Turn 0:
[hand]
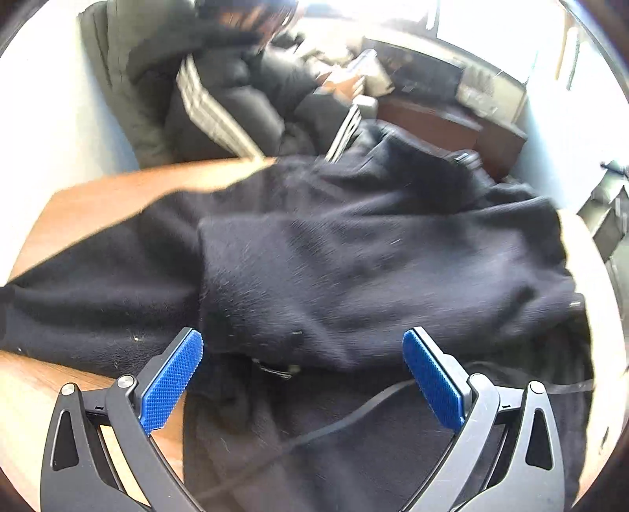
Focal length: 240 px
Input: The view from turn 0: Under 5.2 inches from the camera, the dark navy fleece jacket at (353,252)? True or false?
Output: false
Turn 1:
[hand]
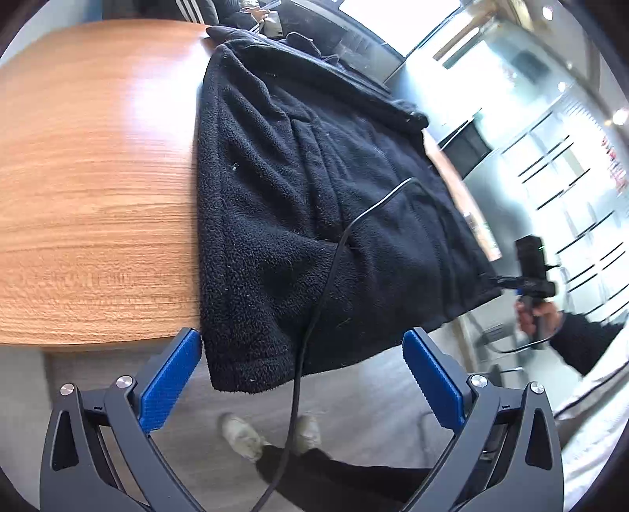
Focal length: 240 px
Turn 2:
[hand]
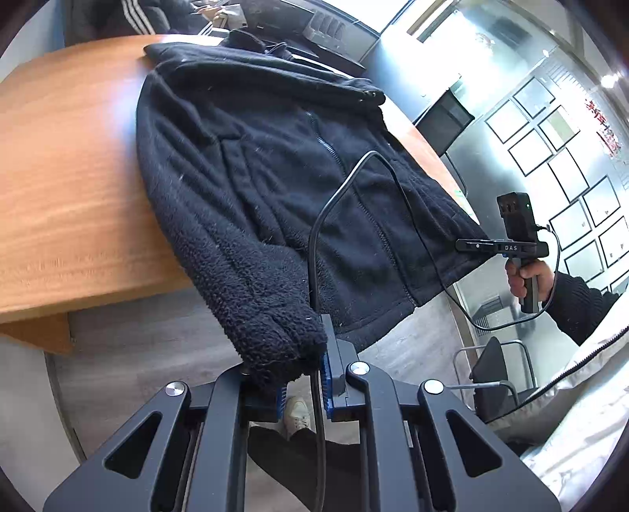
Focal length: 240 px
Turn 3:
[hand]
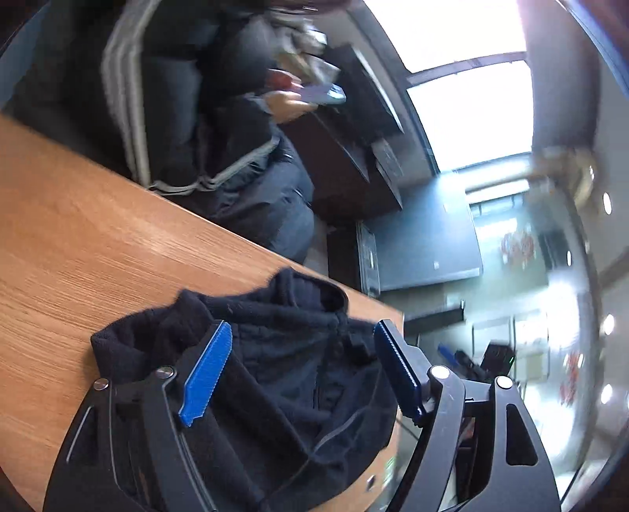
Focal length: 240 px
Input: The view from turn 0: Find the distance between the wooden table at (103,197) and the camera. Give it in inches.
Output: 11.3 inches
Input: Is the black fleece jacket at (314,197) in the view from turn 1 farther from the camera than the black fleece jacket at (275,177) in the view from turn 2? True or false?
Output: false
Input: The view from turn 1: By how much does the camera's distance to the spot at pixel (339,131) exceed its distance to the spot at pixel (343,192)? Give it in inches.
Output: 2.7 inches
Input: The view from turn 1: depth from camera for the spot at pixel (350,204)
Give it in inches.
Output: 8.7 inches
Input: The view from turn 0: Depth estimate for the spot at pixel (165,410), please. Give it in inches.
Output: 2.6 inches
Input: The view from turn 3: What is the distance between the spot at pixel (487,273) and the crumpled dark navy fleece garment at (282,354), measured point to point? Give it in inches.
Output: 76.6 inches
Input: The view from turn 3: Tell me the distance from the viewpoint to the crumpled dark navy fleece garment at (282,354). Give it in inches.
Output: 12.4 inches
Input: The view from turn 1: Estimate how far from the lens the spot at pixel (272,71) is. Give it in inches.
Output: 11.5 inches
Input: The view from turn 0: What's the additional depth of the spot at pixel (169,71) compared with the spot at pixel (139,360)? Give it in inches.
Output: 5.5 inches
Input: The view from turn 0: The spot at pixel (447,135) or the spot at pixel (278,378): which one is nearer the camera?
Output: the spot at pixel (278,378)
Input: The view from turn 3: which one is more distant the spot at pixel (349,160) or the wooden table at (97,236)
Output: the spot at pixel (349,160)
